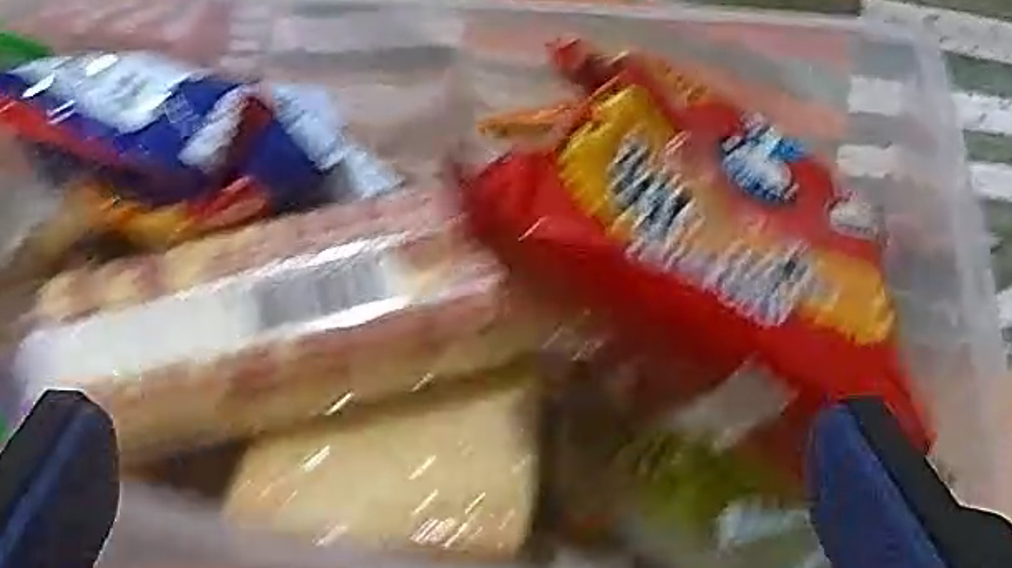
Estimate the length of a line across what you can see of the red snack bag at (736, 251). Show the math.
True size ≈ 7.3 cm
Endpoints: (518, 121), (896, 347)
Size in the image = sqrt((896 - 518)^2 + (347 - 121)^2) = 440 px
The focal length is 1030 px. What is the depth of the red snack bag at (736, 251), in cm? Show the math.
Distance = focal length * true size / size in the image = 1030 * 7.3 / 440 = 17.1 cm
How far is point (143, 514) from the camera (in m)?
0.141
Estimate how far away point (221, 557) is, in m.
0.138
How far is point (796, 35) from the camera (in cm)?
23.7
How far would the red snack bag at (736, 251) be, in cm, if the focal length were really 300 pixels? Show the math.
Distance = focal length * true size / size in the image = 300 * 7.3 / 440 = 5.0 cm
